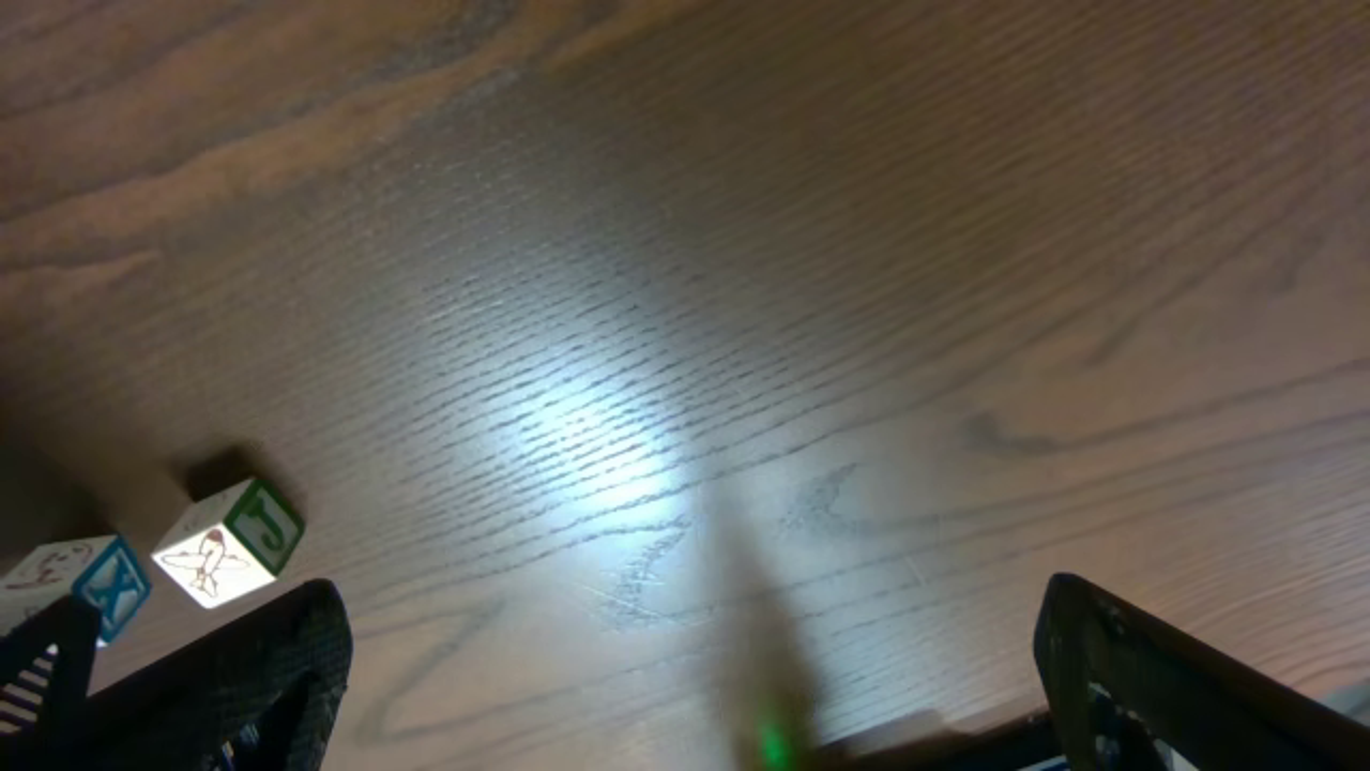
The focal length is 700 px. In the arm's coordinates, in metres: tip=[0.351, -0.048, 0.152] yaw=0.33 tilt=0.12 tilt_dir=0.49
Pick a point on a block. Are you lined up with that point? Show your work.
Block: at (225, 547)
Where the gripper would land: (627, 296)
Gap right in the image: about -0.142 m
Gap up in the image: about -0.079 m
Image right, in the arm's axes = (cos(yaw), sin(yaw)) = (cos(0.33), sin(0.33)) = (0.946, 0.324)
Image up, in the arm's axes = (-sin(yaw), cos(yaw)) = (-0.324, 0.946)
Move = gap right * image right + gap up * image up = -0.142 * (0.946, 0.324) + (-0.079) * (-0.324, 0.946) = (-0.109, -0.121) m
Target = tip + move = (0.351, -0.048) + (-0.109, -0.121) = (0.242, -0.169) m
Length of the move = sqrt((-0.109)^2 + (-0.121)^2) = 0.163 m
Lined up (within 0.02 m)? 0.163 >= 0.02, so no
